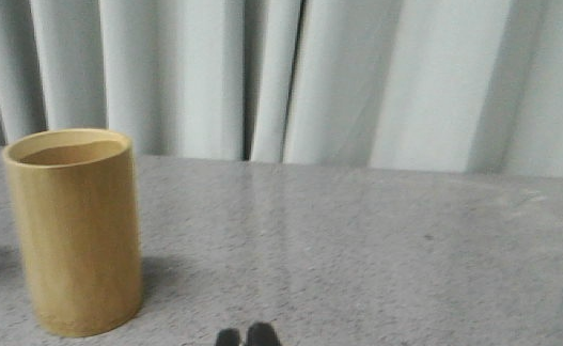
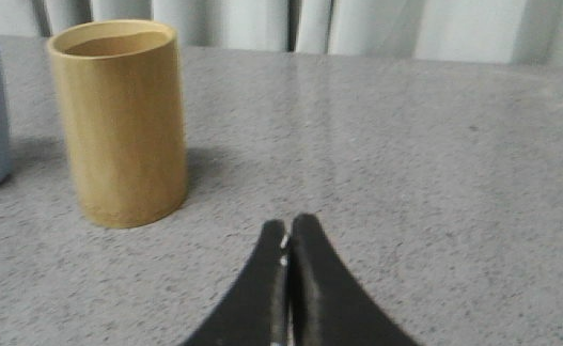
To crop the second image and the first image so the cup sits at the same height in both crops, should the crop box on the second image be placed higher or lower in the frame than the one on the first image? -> higher
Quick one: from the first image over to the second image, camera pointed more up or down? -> down
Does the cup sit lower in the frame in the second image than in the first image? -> no
